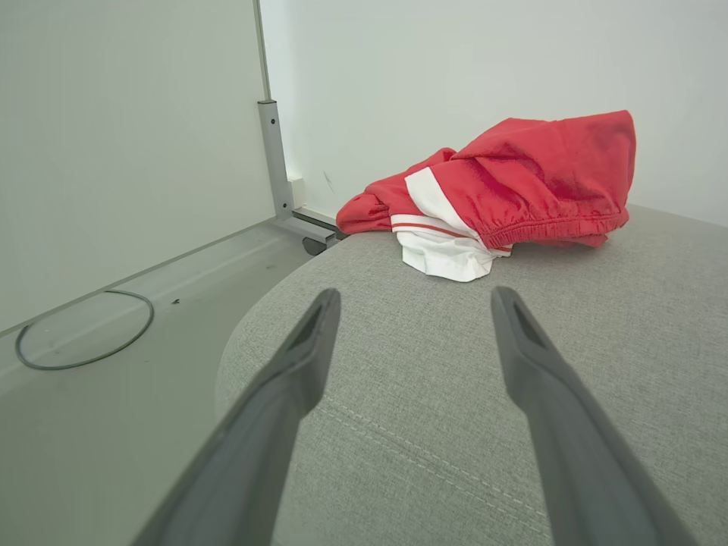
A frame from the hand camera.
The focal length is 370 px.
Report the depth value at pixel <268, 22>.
Approximately 38 inches.

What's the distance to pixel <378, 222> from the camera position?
Approximately 17 inches.

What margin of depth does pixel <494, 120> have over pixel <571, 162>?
Approximately 17 inches.

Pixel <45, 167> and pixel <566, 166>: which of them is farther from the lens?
Pixel <45, 167>.

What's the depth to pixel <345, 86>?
Approximately 36 inches.

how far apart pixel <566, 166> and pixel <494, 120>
Approximately 20 inches.

